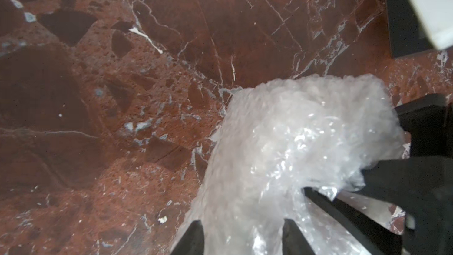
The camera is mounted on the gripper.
Relative to the gripper, where exactly is the bubble wrap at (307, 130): left/right, above/below, ahead/behind?
[A] right 36 mm, up 30 mm, forward 35 mm
[B] left 36 mm, up 30 mm, forward 35 mm
[C] left 36 mm, down 30 mm, forward 35 mm
[D] right 36 mm, down 30 mm, forward 35 mm
A

